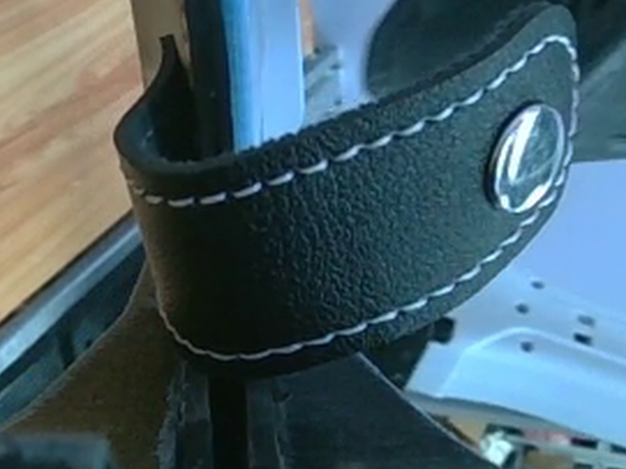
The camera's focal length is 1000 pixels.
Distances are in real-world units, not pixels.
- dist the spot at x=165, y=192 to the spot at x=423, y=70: 11.3 cm
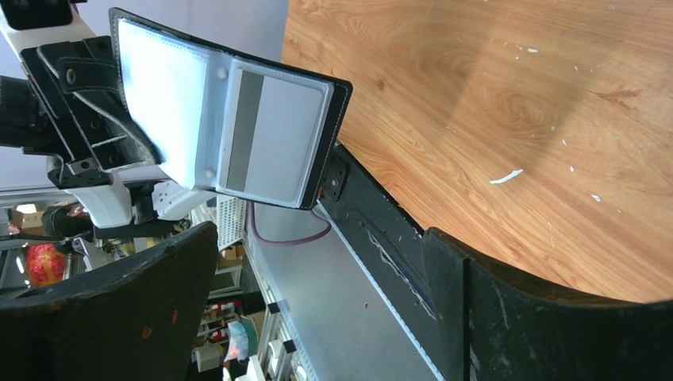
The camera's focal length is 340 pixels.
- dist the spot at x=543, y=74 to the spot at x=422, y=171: 15.7 cm
